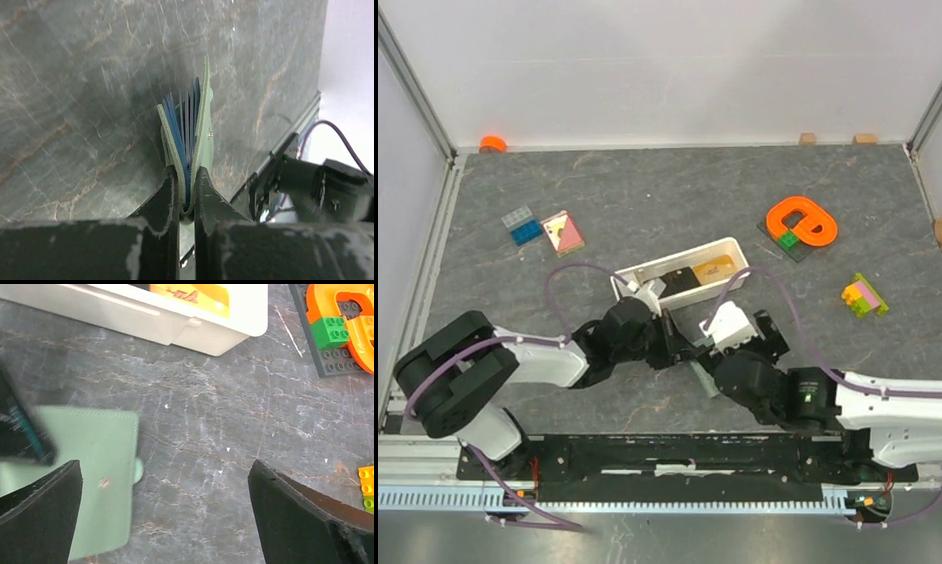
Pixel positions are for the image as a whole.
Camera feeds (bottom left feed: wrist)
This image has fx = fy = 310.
**Question:** how far do I still have to push forward to be even with the white tray at <211, 330>
A: 70 cm B: 33 cm C: 15 cm
**Answer:** C: 15 cm

**Question:** Which way to the white tray at <211, 330> from the tool tip, left or right?
A: left B: right
**Answer:** B: right

